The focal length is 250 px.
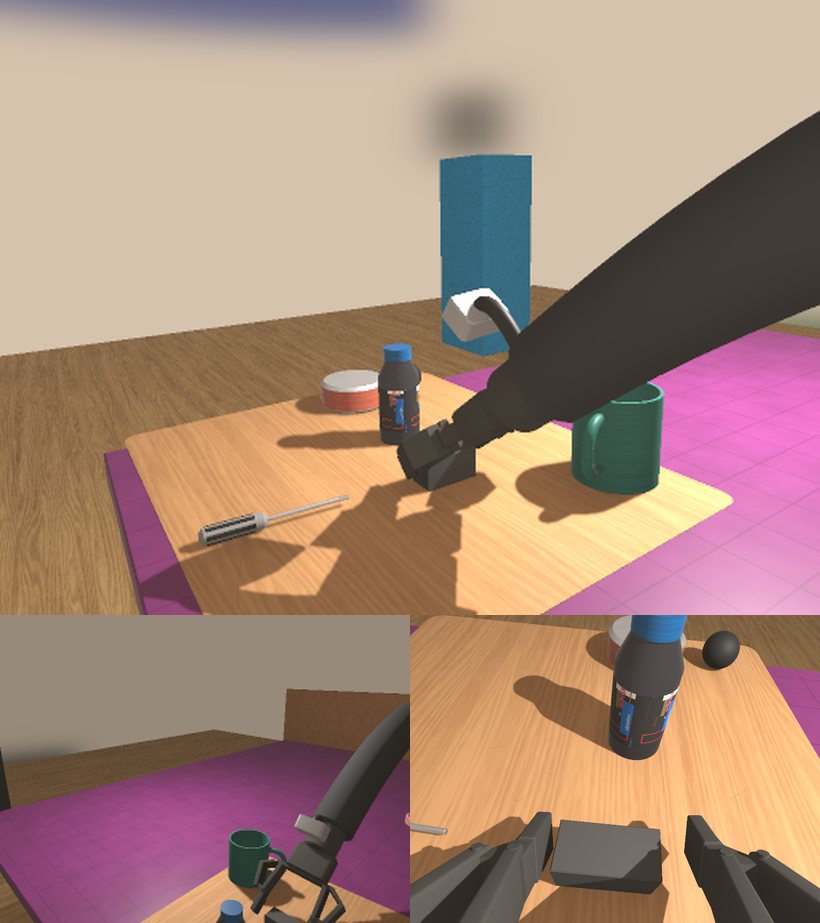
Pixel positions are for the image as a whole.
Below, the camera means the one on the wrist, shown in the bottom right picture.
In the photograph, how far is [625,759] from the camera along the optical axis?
20.6 centimetres

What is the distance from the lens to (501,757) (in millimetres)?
197

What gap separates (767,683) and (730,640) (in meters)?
0.069

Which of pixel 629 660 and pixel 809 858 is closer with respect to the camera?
pixel 629 660

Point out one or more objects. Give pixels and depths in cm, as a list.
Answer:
- bottle [645, 684]: 15.0 cm
- block [607, 858]: 12.6 cm
- ball [721, 649]: 27.1 cm

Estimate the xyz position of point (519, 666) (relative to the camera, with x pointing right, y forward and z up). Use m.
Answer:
(-0.103, 0.271, 0.110)

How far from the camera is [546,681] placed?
0.260 m

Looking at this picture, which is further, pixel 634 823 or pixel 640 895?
pixel 634 823

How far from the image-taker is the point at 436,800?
0.170 metres

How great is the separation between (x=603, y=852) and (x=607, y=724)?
13.1 centimetres

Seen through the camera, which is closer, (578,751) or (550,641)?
(578,751)

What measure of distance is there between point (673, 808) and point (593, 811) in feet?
0.190

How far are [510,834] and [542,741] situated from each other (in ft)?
0.268

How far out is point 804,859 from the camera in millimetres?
167

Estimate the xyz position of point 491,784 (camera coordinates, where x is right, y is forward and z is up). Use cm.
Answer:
(-8.9, 18.1, -1.1)

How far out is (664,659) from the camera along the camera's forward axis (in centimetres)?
14.3

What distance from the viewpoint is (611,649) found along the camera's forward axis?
0.271 metres

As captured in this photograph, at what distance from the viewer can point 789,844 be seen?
0.172m
